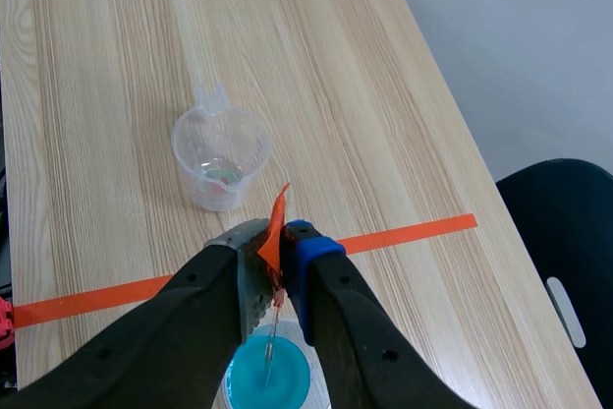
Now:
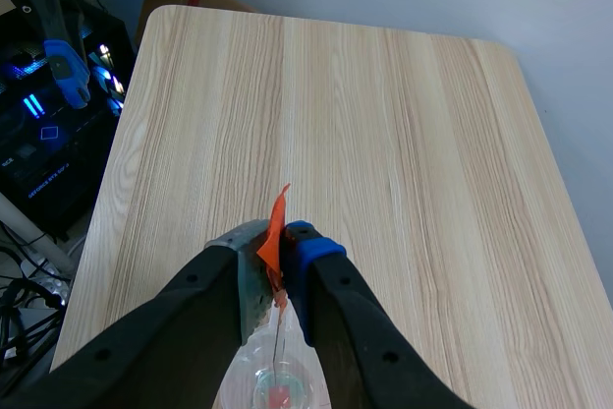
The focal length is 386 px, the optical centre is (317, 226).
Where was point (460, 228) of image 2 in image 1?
[340, 55]
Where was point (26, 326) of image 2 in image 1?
out of view
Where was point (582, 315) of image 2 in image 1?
[438, 107]
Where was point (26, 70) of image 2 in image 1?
out of view
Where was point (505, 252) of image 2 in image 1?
[377, 69]
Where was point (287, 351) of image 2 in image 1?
[219, 155]
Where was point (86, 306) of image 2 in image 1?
[25, 144]
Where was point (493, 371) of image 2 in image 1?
[380, 150]
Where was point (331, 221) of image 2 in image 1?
[233, 57]
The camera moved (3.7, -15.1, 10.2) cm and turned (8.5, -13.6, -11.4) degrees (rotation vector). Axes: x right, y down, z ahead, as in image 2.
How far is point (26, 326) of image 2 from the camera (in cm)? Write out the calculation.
Match in image 1: out of view, so can't triangulate
Depth ≈ 58.4 cm
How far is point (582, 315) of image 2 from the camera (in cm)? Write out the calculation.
Match in image 1: (438, 107)
Lens distortion: small
With the camera's turn undone = (438, 107) rotated by (-8.5, 13.6, 11.4) degrees = (561, 195)
Parallax in y = 195 - 315 = -120 px
Pixels from centre = 195 - 226 = -31 px
Depth = (focal length · move down - pixels from centre · move ahead) / parallax = (386 · (-15.1) - (-31) · 10.2) / (-120) = (-5828.6 - (-316.2)) / (-120) = -5512.4 / (-120) = 45.9 cm
